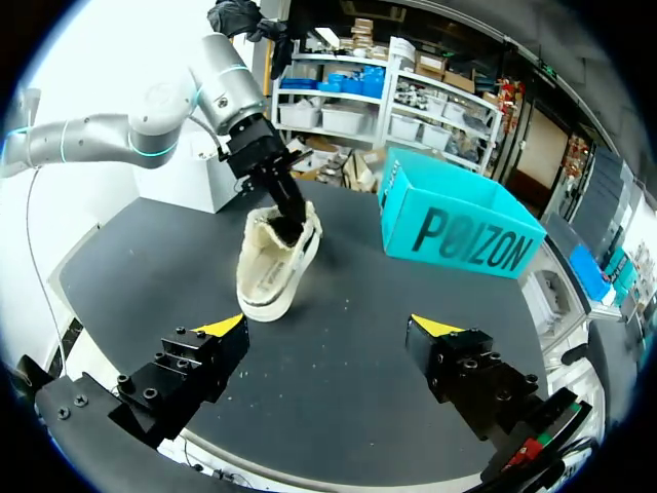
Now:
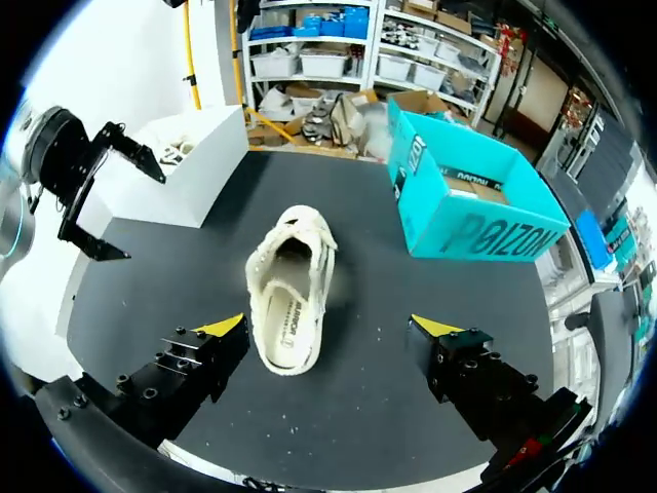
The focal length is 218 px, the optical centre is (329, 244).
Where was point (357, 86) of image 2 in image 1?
[370, 145]
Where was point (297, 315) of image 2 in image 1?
[277, 271]
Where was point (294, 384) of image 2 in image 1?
[259, 333]
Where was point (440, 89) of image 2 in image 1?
[446, 149]
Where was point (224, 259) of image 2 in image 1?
[228, 236]
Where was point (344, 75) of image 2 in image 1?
[359, 132]
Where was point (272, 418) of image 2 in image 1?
hidden
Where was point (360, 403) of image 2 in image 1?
[320, 363]
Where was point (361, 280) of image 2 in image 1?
[339, 264]
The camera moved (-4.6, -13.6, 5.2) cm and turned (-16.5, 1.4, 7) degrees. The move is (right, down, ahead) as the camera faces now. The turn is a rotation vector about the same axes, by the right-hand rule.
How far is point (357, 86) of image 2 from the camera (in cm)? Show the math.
Match in image 1: (370, 145)
Lens distortion: too large to triangulate
Depth by eye ≈ 179.3 cm
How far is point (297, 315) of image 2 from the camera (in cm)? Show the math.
Match in image 1: (277, 271)
Lens distortion: small
With the camera's turn undone = (277, 271) rotated by (16.5, -1.4, -7) degrees = (271, 214)
Disparity in y = 214 − 315 = -101 px
Pixels from centre = 214 − 244 = -30 px
Depth = (focal length × move down − pixels from centre × move ahead) / disparity = (218 × (-13.6) − (-30) × 5.2) / (-101) = (-2964.8 − (-156)) / (-101) = -2808.8 / (-101) = 27.8 cm
